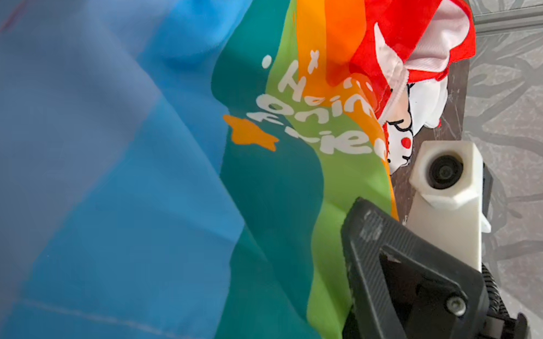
The distance from the camera to the spot at 523,204 is 66.4 cm.
In this image, the depth of the spot at 306,242 is roughly 12.4 cm.
The distance from the camera to the spot at 371,149 is 16.5 cm.
The distance from the camera to the spot at 483,300 is 14.0 cm.
Along the optical axis, the spot at 174,44 is offset behind the spot at 474,330 by 3.9 cm.
